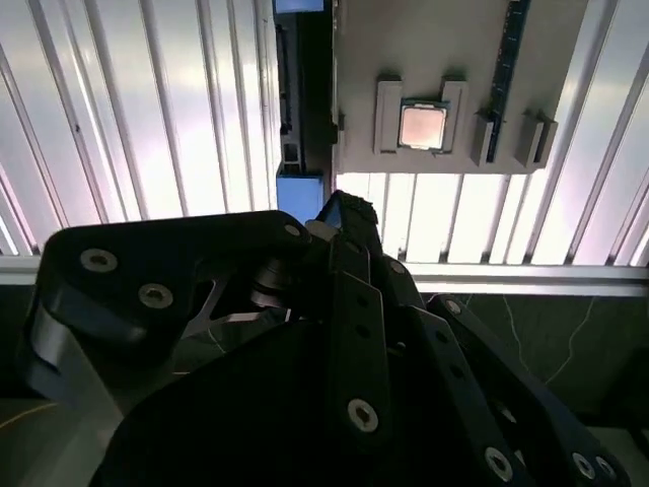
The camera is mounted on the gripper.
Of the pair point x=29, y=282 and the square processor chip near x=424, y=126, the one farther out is point x=29, y=282.
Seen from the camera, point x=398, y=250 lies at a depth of 0.384 m.
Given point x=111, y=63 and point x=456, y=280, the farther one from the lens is point x=456, y=280.
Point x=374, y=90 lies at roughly 0.296 m from the camera.
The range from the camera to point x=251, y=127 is 0.326 m.
